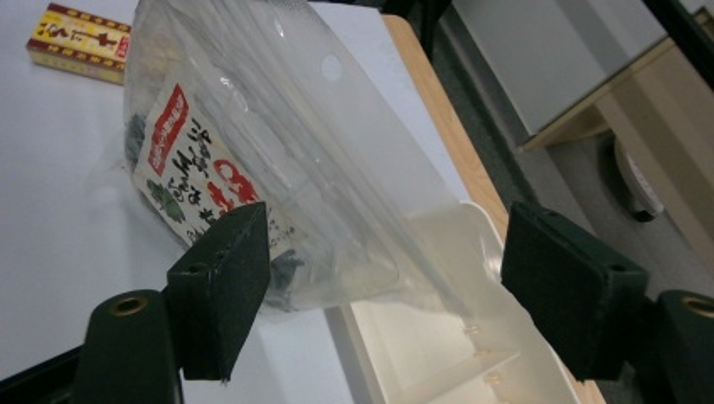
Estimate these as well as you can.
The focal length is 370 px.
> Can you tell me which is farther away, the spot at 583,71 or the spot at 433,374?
The spot at 583,71.
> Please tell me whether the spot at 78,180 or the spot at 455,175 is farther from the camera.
The spot at 455,175.
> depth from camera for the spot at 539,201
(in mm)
About 1406 mm.
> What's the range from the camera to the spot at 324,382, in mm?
About 318 mm.
